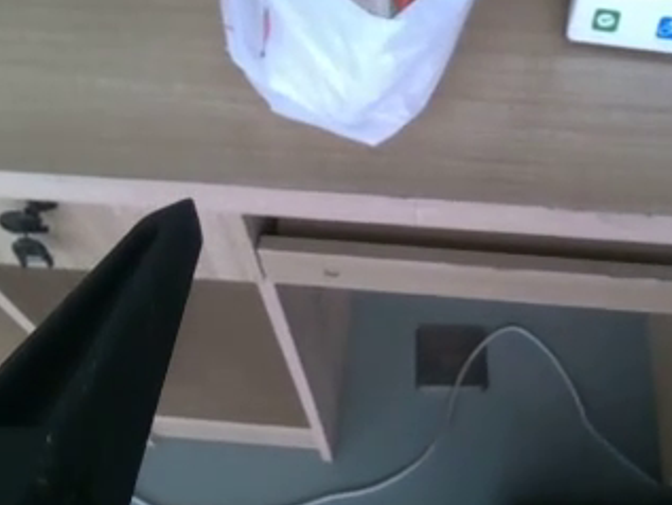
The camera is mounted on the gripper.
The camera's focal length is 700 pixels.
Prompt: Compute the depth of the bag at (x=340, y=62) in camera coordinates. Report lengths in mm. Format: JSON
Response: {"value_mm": 372}

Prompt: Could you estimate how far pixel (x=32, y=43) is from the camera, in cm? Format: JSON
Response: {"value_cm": 53.4}

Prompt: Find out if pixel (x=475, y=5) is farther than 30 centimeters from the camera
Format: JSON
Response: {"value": true}

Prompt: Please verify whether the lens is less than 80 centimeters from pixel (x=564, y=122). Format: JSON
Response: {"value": true}

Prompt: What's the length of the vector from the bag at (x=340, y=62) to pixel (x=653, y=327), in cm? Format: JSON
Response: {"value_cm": 89.9}

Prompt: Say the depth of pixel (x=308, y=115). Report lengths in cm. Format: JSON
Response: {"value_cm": 43.4}

